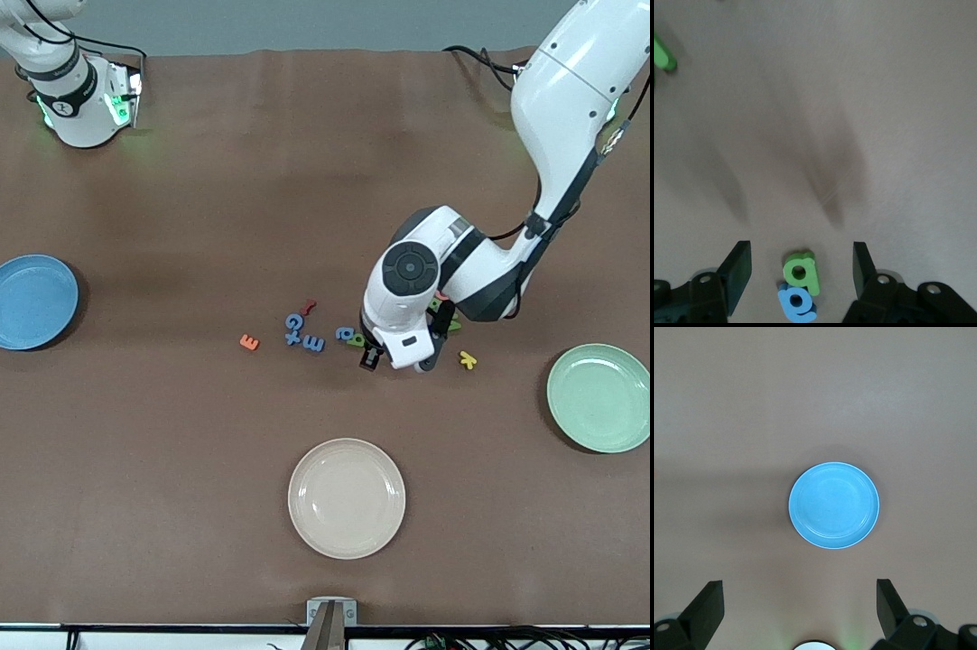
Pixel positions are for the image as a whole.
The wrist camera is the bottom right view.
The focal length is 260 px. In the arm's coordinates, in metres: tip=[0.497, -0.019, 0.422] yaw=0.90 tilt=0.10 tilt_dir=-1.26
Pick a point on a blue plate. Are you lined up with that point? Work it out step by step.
Blue plate: at (833, 504)
Where the gripper would land: (820, 478)
Offset right in the image: about 0.029 m
Offset up in the image: about -0.060 m
Image right, in the arm's axes = (cos(yaw), sin(yaw)) = (cos(0.90), sin(0.90)) = (0.622, 0.783)
Image up, in the arm's axes = (-sin(yaw), cos(yaw)) = (-0.783, 0.622)
Move = offset right * image right + offset up * image up = 0.029 * (0.622, 0.783) + (-0.060) * (-0.783, 0.622) = (0.065, -0.015) m
Target = tip + move = (0.497, -0.019) + (0.065, -0.015) = (0.562, -0.034) m
Length of the move = sqrt(0.065^2 + (-0.015)^2) = 0.067 m
Lined up (within 0.02 m)? 0.067 >= 0.02, so no
